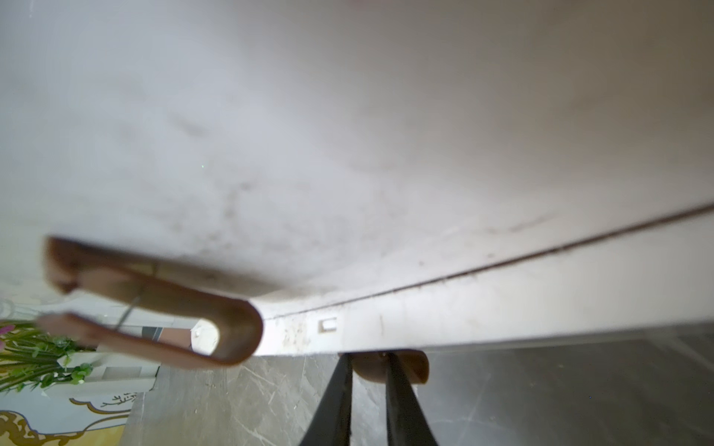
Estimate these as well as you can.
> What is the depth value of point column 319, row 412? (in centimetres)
About 7 cm from the camera.
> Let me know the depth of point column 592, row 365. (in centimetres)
The camera is 9 cm from point column 592, row 365.
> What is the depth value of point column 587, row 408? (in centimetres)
Somewhere near 9 cm.
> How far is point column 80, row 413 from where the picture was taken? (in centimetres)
I'd estimate 41 cm.
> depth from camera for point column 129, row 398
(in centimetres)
Somewhere near 40 cm.
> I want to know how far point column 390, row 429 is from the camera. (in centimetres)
The depth is 8 cm.
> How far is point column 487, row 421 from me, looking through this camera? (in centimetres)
Roughly 11 cm.
